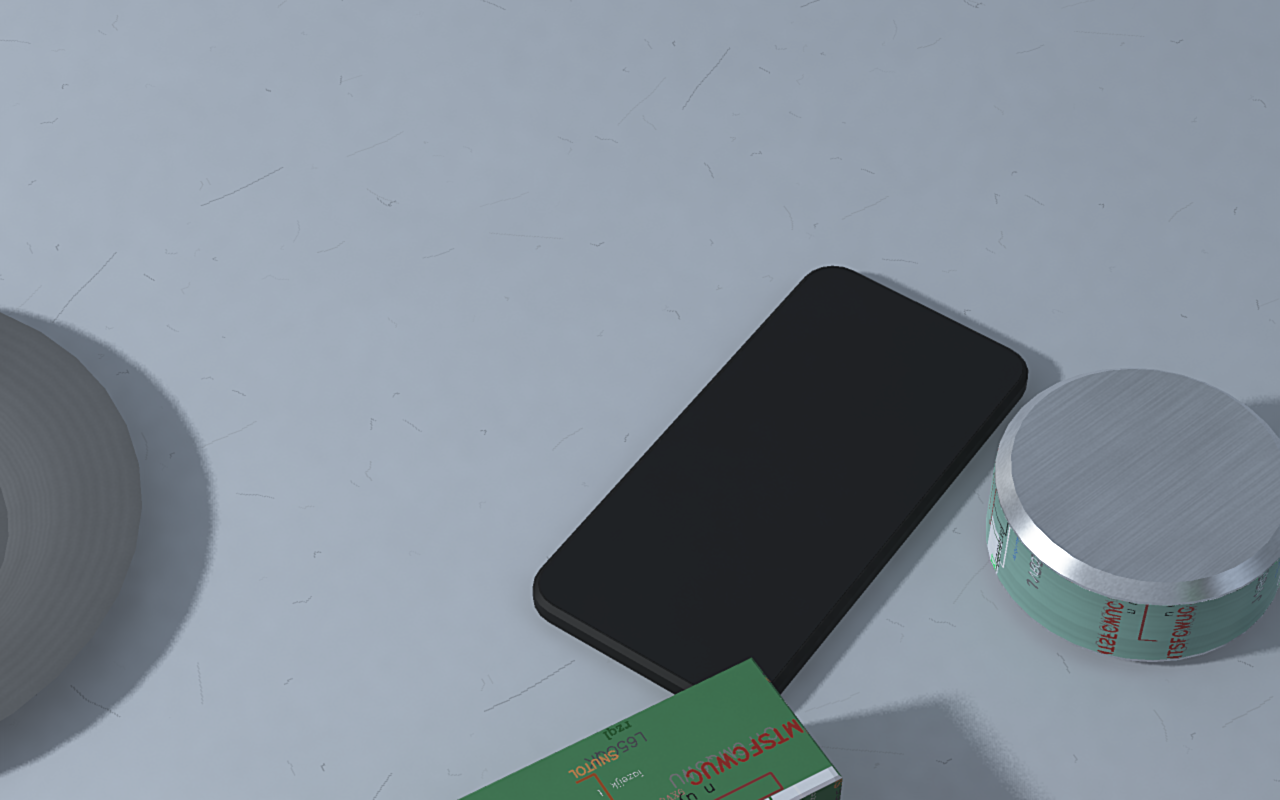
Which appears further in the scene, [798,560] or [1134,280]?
[1134,280]

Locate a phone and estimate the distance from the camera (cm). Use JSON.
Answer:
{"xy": [781, 486], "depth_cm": 87.1}

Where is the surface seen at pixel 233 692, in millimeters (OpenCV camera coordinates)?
(-112, 81, 831)

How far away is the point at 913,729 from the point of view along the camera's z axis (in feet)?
2.71

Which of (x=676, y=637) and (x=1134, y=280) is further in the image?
(x=1134, y=280)

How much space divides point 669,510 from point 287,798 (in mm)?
139

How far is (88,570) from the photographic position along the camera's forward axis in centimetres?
84.2

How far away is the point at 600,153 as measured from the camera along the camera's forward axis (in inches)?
38.22

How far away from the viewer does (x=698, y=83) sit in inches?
39.08

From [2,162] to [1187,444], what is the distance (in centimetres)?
38.6

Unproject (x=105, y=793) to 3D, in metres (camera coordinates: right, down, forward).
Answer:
(-0.143, 0.105, 0.809)

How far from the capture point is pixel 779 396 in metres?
0.89

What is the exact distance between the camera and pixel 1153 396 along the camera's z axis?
860 millimetres

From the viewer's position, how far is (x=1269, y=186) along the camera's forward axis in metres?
0.96

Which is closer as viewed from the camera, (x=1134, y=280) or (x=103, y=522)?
(x=103, y=522)

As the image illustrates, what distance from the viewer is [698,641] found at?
0.83m

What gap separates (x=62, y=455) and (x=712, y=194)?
22.4 cm

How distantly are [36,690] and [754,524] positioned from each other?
0.21m
